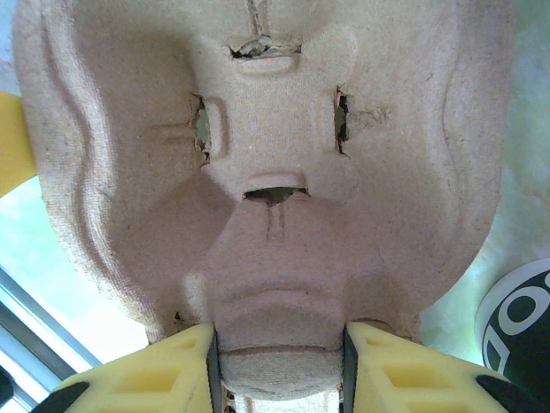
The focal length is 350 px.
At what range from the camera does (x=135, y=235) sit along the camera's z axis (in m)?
0.09

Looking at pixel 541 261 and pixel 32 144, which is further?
pixel 541 261

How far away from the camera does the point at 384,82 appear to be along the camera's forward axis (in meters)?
0.09

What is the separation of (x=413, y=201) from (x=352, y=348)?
0.127 feet

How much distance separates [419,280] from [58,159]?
0.289 feet

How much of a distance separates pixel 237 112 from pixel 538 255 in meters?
0.13

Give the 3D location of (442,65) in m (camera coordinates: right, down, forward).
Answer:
(0.036, -0.031, 0.074)

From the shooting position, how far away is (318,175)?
0.11 m

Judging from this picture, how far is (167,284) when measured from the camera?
9.0cm

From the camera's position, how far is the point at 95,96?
0.08 m

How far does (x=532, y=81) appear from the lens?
0.12 metres

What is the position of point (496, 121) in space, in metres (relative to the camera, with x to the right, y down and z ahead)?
(0.048, -0.018, 0.074)

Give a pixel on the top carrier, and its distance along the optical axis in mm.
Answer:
[263,171], 117 mm

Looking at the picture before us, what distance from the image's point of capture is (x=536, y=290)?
119 mm

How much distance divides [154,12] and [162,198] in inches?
1.94

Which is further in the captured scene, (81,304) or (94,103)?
(81,304)

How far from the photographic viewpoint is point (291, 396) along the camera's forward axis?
0.09 m

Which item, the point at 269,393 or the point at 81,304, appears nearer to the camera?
the point at 269,393
